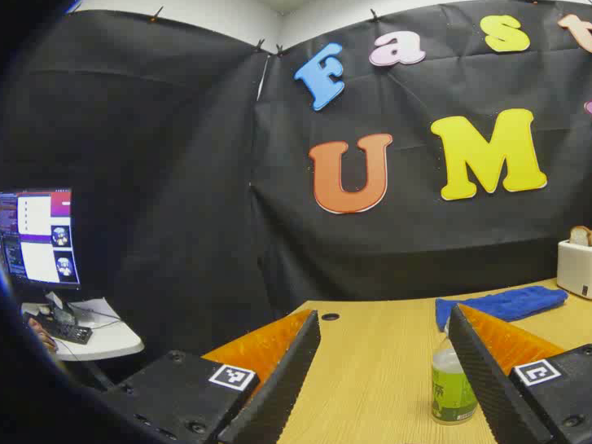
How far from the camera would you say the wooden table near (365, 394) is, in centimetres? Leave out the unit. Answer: 30.7
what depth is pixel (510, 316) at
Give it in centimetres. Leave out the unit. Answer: 38.5
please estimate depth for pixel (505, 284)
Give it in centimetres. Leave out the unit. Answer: 55.1
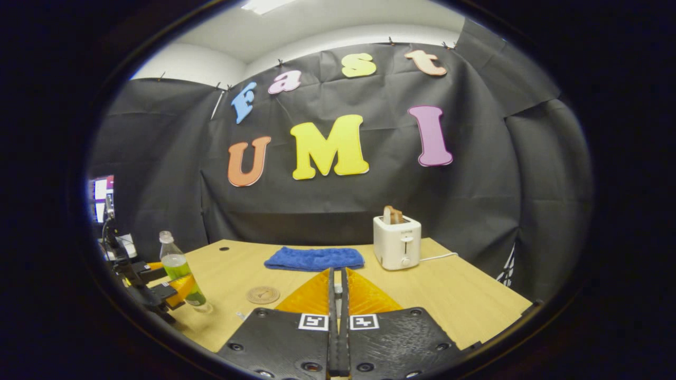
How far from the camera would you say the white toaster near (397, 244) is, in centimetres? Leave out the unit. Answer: 43.9
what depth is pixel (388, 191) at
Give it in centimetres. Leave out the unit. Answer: 64.5
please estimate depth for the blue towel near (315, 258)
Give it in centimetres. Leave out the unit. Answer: 58.9
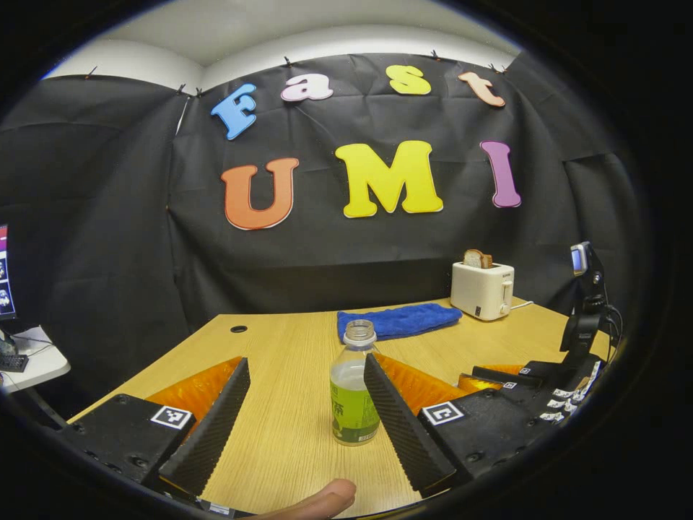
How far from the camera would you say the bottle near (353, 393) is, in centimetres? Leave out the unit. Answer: 17.1
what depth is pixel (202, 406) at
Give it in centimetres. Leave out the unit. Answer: 6.9
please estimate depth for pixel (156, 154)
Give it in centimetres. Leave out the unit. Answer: 55.1
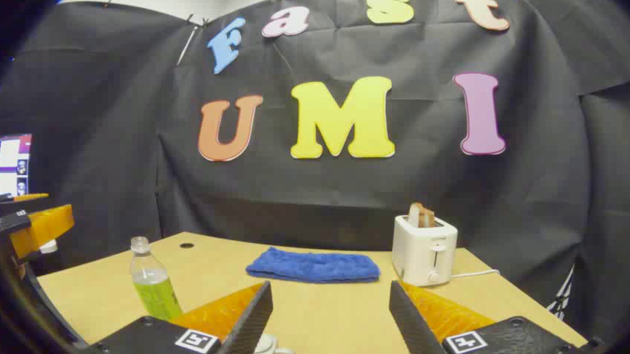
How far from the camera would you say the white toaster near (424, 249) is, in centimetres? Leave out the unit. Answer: 45.2
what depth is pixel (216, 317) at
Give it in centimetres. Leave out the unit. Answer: 8.8
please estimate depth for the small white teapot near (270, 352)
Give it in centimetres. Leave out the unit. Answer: 21.5
